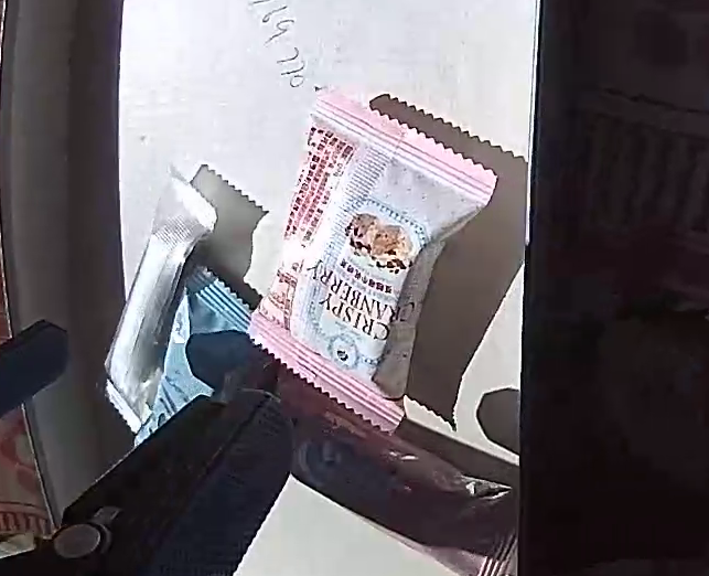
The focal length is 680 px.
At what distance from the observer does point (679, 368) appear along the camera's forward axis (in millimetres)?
164

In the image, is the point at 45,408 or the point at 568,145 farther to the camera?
the point at 45,408

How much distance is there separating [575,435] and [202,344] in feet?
0.401

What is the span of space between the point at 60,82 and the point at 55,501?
15.5 cm

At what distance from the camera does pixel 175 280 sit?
22.3cm

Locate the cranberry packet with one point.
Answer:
[371,254]

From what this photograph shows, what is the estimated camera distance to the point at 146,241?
0.740 feet

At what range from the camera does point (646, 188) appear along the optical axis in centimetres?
15.9

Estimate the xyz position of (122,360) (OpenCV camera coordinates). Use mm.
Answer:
(-88, 28, 244)

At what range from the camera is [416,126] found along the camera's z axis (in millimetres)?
170

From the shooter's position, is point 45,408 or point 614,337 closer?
point 614,337

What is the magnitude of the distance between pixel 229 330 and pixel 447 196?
0.087 meters

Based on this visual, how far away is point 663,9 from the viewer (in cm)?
14.6

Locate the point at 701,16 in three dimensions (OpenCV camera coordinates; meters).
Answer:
(0.084, -0.068, 0.142)

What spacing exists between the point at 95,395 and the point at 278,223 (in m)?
0.122

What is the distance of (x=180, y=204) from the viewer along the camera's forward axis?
21.4cm

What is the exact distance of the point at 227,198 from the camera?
0.670 ft
